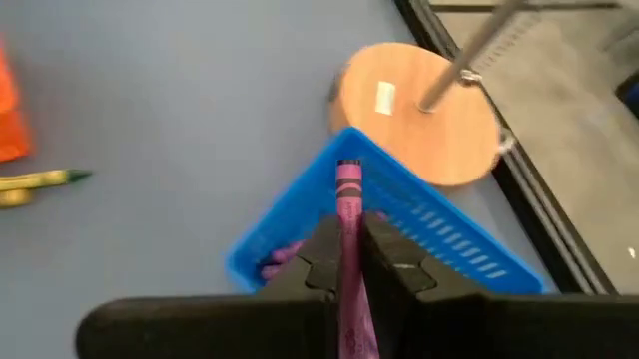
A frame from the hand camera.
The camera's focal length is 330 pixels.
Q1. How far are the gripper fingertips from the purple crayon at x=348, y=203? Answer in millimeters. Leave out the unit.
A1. 13

